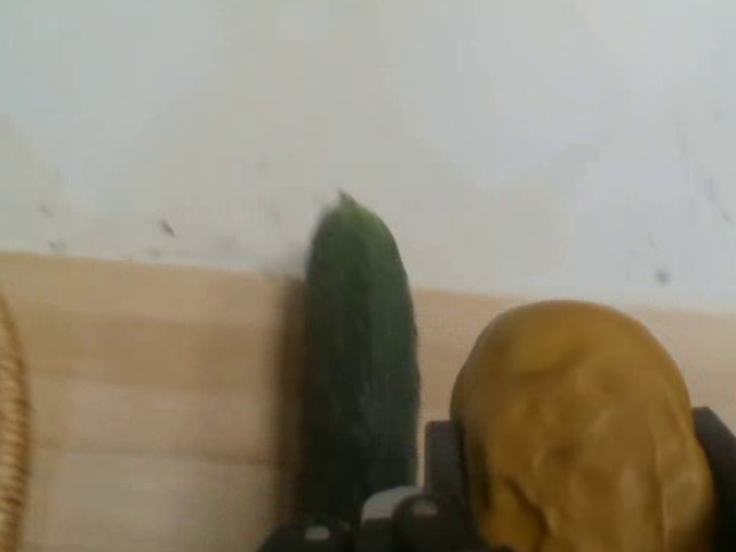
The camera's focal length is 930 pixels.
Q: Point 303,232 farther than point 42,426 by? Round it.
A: About 4 centimetres.
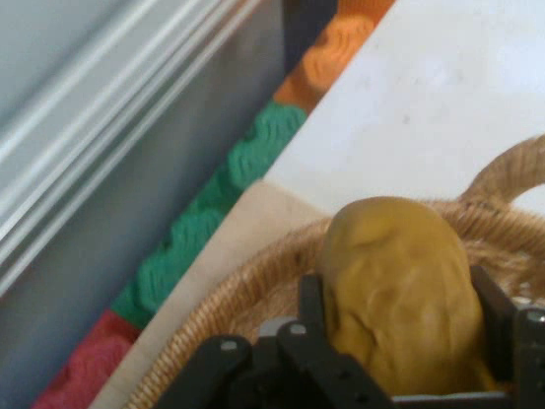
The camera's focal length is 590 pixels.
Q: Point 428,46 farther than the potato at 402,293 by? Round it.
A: About 28 centimetres.
